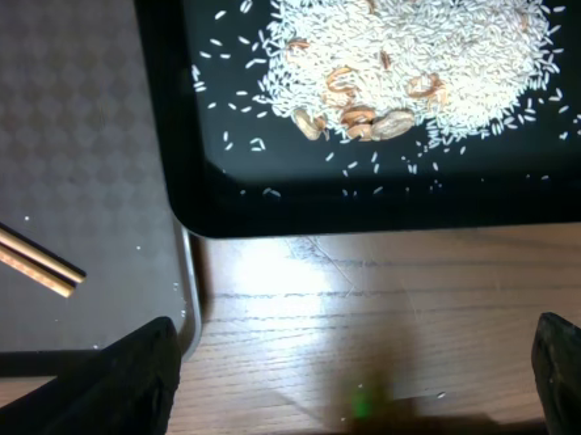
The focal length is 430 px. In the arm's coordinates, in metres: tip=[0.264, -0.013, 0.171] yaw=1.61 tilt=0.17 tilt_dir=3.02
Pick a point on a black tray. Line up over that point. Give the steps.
Black tray: pixel (527, 177)
Where the gripper would land: (340, 179)
Offset right in the image ≈ 0.120 m
Offset up in the image ≈ 0.001 m
Image right, in the arm's axes = (cos(yaw), sin(yaw)) = (cos(1.61), sin(1.61)) = (-0.039, 0.999)
Image up, in the arm's axes = (-sin(yaw), cos(yaw)) = (-0.999, -0.039)
Move = offset right × image right + offset up × image up = 0.120 × (-0.039, 0.999) + 0.001 × (-0.999, -0.039) = (-0.006, 0.120) m
Goal = tip + move = (0.264, -0.013) + (-0.006, 0.120) = (0.258, 0.107) m
Distance to move = √((-0.006)² + 0.120²) = 0.120 m
Already lined up (within 0.02 m)? 0.120 ≥ 0.02, so no
